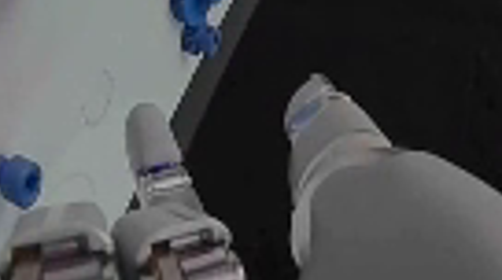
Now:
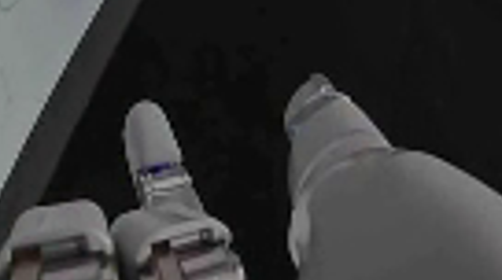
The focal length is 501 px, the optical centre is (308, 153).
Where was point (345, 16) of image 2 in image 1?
[411, 86]
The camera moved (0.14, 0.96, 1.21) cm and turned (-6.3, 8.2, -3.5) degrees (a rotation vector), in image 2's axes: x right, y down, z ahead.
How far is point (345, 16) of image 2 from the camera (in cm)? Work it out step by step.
Match in image 1: (411, 86)
Lens distortion: too large to triangulate
Estimated depth ≈ 91.5 cm
